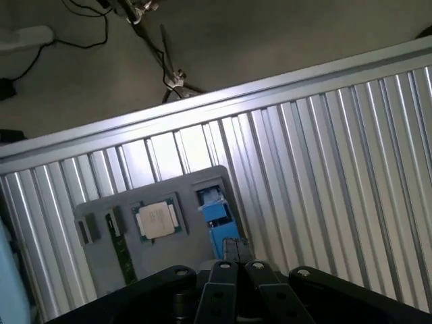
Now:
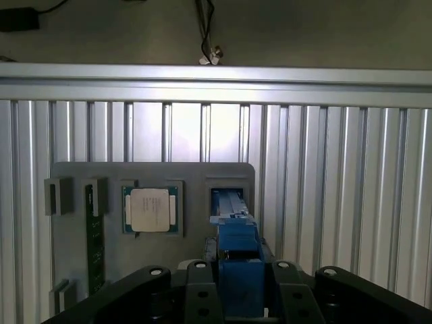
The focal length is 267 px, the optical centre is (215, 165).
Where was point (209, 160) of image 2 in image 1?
[190, 171]
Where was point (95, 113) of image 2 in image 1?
[95, 161]
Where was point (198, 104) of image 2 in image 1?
[170, 133]
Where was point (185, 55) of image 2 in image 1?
[152, 82]
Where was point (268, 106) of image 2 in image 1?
[222, 120]
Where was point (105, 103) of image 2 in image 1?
[101, 151]
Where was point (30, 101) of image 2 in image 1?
[44, 166]
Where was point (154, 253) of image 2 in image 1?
[169, 252]
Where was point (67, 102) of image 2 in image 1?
[72, 159]
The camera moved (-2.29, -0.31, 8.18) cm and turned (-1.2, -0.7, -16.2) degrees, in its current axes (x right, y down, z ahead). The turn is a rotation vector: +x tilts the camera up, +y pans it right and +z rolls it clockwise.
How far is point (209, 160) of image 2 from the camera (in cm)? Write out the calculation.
In image 1: (190, 171)
Lens distortion: small
Corrected for the turn = (190, 171) rotated by (1.2, 0.7, 16.2) degrees = (193, 159)
Parallax in x = 193 - 209 = -16 px
Pixels from centre = 193 - 215 = -22 px
Depth = (focal length × move right - pixels from centre × move ahead) / parallax = (267 × (-2.29) - (-22) × 8.18) / (-16) = (-611.43 - (-179.96)) / (-16) = -431.47 / (-16) = 27.0 cm
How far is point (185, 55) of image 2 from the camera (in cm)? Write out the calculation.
In image 1: (152, 82)
Lens distortion: small
Corrected for the turn = (152, 82) rotated by (1.2, 0.7, 16.2) degrees = (181, 62)
Parallax in y = 62 - 55 = 7 px, too small to triangulate
Depth by eye ≈ 108.0 cm
